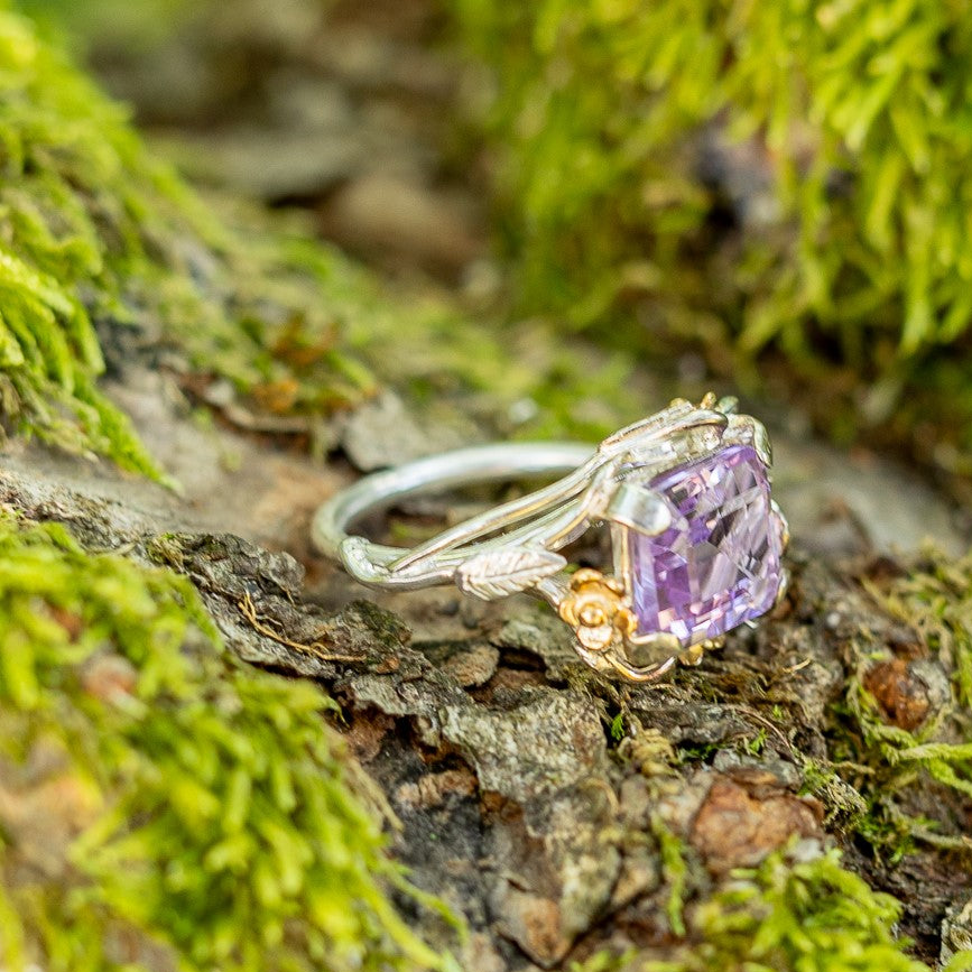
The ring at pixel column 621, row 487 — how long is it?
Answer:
2.6 cm
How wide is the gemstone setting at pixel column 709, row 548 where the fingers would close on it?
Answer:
1.1 cm
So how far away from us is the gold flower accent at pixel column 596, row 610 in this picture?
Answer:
8.8 cm
